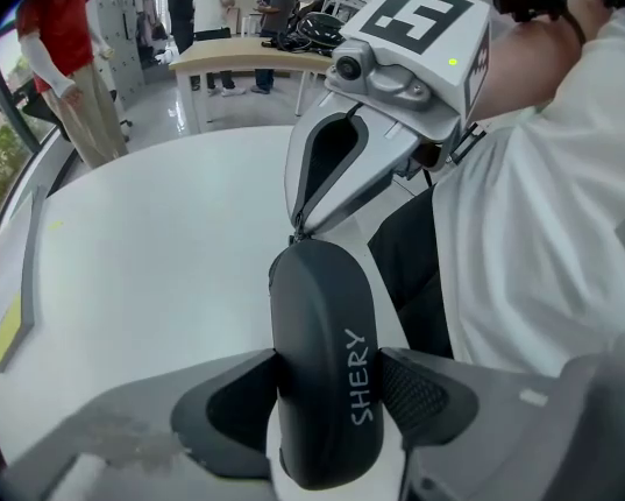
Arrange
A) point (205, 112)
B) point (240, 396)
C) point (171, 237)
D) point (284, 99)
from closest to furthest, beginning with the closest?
point (240, 396) < point (171, 237) < point (205, 112) < point (284, 99)

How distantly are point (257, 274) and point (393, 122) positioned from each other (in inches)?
6.06

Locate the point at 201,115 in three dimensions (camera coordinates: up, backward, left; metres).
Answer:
(1.324, -1.353, 1.090)

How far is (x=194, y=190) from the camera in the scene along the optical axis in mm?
167

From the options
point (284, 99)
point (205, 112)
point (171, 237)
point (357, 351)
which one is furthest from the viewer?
point (284, 99)

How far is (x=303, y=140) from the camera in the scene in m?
0.13

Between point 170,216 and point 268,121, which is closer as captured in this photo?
point 170,216

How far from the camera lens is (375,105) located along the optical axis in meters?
0.10

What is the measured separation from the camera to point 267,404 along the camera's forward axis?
8.8 centimetres

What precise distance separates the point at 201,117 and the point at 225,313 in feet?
6.83

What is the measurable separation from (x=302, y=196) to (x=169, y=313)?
0.14 metres

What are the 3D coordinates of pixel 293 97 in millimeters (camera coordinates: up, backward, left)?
(1964, -1870, 260)

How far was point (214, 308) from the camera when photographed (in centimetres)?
12.8

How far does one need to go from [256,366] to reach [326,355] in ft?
0.13

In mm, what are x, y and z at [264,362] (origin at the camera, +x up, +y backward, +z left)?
(-67, -92, 29)

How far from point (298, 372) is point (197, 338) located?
0.09m

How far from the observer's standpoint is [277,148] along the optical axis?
218 mm

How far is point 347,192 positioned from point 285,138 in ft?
0.60

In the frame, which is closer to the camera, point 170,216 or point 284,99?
point 170,216

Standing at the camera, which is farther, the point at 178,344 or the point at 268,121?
the point at 268,121

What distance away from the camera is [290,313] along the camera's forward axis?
10.6 centimetres

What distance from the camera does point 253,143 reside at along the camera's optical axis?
213 millimetres

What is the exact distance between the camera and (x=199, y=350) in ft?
0.37
